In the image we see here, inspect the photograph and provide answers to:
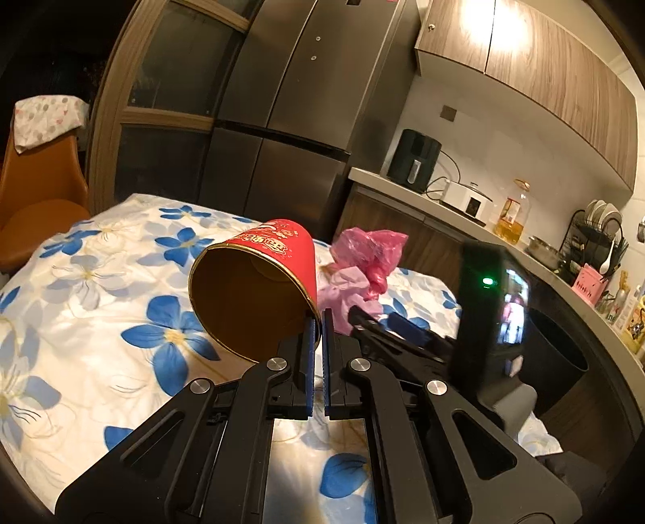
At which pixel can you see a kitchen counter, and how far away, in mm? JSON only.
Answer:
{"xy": [431, 203], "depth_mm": 826}

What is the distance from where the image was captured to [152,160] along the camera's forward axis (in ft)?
2.875

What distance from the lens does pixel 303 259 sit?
0.131 m

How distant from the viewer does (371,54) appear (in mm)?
644

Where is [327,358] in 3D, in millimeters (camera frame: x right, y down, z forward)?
(3, 39, 89)

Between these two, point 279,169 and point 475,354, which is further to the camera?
point 279,169

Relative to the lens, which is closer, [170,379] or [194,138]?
[170,379]

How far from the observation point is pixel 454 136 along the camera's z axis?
1.156m

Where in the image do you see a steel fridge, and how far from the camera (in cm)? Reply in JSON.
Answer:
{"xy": [290, 120], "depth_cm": 83.9}

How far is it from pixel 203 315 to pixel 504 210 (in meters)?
1.378

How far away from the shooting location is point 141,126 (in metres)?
0.723

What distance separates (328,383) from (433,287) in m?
0.522

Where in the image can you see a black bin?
(556,355)

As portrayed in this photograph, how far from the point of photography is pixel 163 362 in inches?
5.78

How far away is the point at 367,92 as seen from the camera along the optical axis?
716 millimetres

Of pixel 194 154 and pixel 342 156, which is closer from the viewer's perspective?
pixel 342 156

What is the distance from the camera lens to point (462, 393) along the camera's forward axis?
91 mm

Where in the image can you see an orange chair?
[36,193]

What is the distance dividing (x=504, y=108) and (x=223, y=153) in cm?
157.2

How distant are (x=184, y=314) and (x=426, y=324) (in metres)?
0.327

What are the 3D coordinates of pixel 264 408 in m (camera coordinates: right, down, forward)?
(-0.016, 0.044, 0.060)

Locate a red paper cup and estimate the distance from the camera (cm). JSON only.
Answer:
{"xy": [258, 281], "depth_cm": 17.5}
